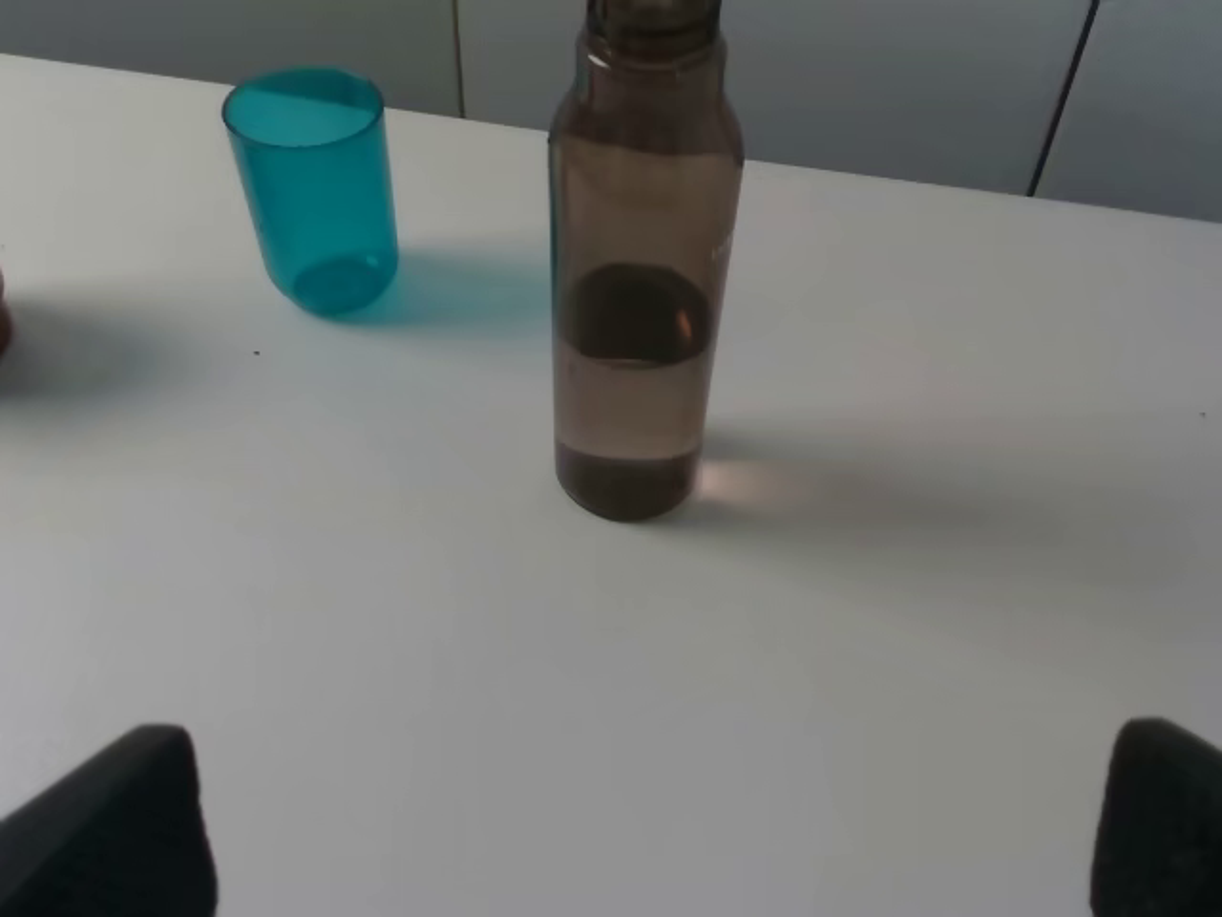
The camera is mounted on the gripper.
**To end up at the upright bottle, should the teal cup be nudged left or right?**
right

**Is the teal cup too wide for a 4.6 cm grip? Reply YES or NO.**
YES

